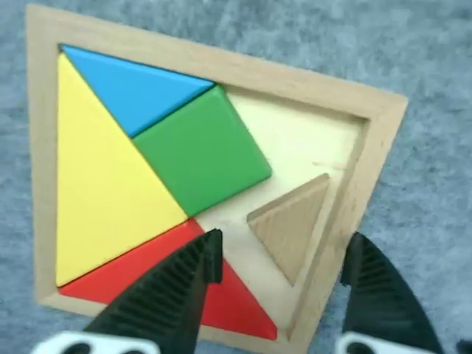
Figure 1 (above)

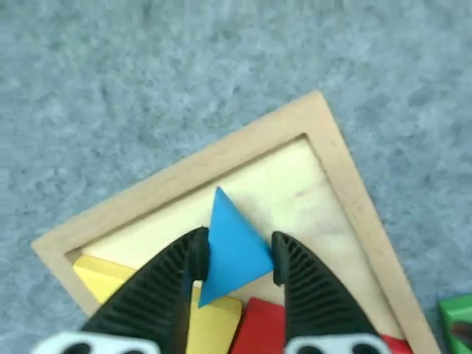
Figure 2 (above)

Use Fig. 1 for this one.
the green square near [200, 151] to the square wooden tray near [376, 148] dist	6 centimetres.
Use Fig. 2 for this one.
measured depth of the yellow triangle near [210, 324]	14 centimetres.
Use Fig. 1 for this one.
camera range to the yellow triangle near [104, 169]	12 centimetres.
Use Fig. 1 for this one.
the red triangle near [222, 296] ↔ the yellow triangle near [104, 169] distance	7 centimetres.
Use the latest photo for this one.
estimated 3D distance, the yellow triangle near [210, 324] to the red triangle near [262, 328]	2 centimetres.
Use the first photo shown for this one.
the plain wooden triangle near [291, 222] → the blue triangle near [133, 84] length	7 centimetres.
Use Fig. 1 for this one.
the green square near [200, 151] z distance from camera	12 centimetres.
